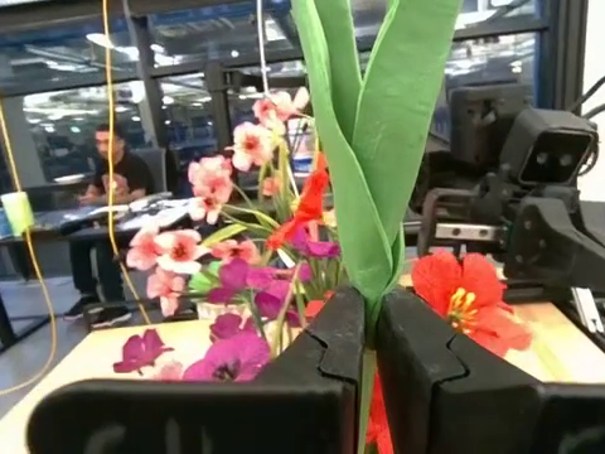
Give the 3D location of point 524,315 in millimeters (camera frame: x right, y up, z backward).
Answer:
(386, -154, -688)

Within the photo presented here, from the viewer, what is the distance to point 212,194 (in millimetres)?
309

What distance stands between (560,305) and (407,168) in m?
0.760

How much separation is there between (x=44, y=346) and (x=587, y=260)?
3034mm

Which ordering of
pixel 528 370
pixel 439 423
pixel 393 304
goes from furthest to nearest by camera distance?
pixel 528 370
pixel 393 304
pixel 439 423

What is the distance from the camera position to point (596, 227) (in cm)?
25.9

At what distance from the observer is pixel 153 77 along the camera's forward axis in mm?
3361

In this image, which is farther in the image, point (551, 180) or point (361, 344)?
point (551, 180)

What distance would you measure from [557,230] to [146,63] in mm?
3634

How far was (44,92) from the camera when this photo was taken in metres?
3.367

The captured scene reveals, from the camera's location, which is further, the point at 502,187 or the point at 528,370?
the point at 528,370

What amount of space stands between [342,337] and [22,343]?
10.603 ft

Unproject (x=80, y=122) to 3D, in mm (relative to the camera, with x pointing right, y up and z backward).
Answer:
(-1824, 853, -3408)

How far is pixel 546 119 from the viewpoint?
289 millimetres

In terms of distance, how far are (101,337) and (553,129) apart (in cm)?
49.9

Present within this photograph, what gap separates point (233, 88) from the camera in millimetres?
1155

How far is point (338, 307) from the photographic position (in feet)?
0.286

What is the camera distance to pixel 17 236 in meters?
2.093

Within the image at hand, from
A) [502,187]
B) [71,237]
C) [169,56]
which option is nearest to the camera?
[502,187]

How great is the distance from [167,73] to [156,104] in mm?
256

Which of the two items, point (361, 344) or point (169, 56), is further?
point (169, 56)

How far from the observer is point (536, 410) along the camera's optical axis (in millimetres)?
34

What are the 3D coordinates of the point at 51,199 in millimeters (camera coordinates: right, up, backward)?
(-1977, 213, -3270)
